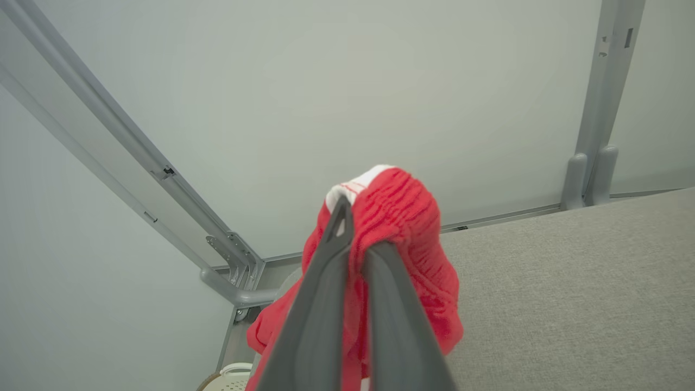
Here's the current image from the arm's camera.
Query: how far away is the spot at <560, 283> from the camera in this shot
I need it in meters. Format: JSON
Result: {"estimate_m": 0.309}
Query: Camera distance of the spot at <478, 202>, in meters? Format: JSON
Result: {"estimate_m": 0.720}
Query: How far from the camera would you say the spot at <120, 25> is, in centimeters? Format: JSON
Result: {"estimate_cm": 47.1}
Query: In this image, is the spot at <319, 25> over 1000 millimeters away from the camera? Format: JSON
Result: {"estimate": false}
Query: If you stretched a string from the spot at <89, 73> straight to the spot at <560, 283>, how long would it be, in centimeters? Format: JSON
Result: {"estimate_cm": 88.8}
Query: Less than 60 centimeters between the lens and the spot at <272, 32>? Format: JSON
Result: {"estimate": true}
